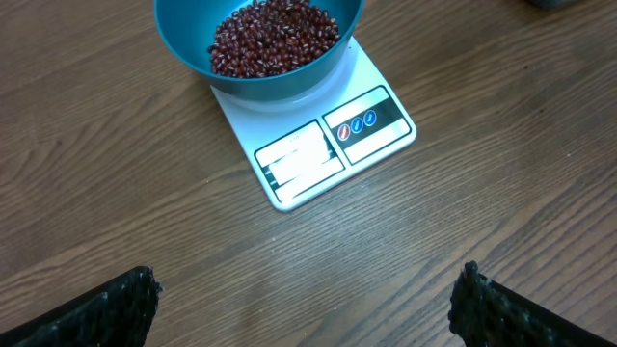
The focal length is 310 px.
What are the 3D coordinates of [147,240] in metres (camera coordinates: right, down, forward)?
(-0.154, 0.063, 0.294)

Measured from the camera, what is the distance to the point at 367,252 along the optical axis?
0.278 metres

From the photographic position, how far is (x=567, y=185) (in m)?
0.283

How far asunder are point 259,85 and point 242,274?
16.4cm

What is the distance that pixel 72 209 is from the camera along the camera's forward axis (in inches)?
12.17

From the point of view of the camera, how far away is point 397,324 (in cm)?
25.9

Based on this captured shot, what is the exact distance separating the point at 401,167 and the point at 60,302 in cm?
33.9

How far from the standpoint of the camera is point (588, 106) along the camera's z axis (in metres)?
0.304

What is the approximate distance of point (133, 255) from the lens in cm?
29.1

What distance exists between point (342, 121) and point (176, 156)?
6.72 inches

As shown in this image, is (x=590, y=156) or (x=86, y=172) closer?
(x=590, y=156)

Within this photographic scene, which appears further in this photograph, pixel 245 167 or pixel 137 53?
pixel 137 53

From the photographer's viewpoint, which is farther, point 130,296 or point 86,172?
point 86,172

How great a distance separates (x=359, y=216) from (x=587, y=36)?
312 mm

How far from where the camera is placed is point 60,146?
332mm

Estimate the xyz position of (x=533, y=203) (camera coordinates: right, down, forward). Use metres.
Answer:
(0.202, 0.027, 0.280)

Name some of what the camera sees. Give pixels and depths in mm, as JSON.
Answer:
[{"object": "scale", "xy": [328, 145], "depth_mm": 291}]

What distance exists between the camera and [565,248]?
0.267 meters
